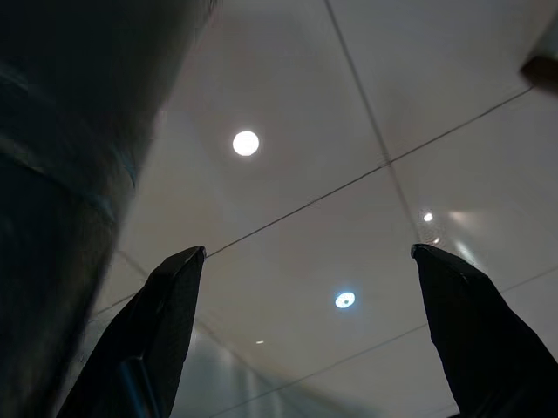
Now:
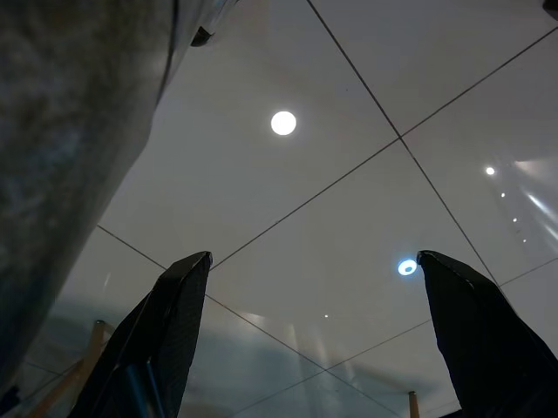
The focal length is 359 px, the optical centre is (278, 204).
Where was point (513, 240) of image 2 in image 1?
hidden
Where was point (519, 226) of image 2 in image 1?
hidden
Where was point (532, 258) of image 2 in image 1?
hidden
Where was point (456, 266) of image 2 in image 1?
on the gripper
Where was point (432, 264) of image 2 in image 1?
on the gripper
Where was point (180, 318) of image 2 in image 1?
on the gripper
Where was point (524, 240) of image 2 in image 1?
hidden
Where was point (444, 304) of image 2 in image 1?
on the gripper
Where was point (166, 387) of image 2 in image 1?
on the gripper
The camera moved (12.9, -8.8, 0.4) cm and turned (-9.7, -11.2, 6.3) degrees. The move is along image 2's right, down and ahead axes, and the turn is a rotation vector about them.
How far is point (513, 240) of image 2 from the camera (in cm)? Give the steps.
Same point in image 1: hidden, so can't triangulate
Estimated depth ~ 92.1 cm
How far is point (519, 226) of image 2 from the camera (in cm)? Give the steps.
Same point in image 1: hidden, so can't triangulate
Estimated depth ~ 89.4 cm
